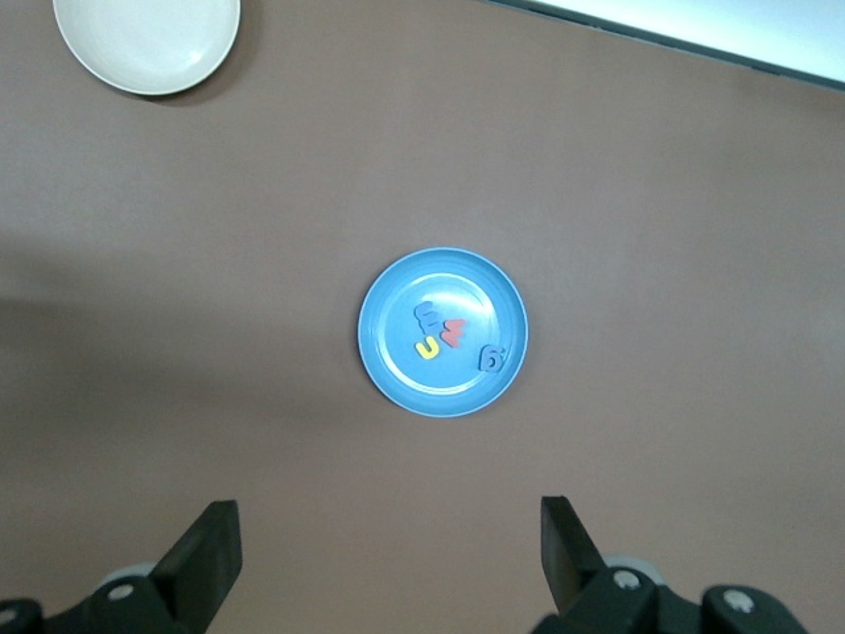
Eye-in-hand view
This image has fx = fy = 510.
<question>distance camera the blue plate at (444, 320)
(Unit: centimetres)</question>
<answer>60.7 cm</answer>
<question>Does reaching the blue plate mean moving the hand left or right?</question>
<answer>right</answer>
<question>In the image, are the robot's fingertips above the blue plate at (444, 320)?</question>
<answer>no</answer>
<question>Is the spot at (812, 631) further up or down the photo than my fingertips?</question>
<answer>down</answer>
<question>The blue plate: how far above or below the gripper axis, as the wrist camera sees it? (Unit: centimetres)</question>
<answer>0.7 cm up</answer>
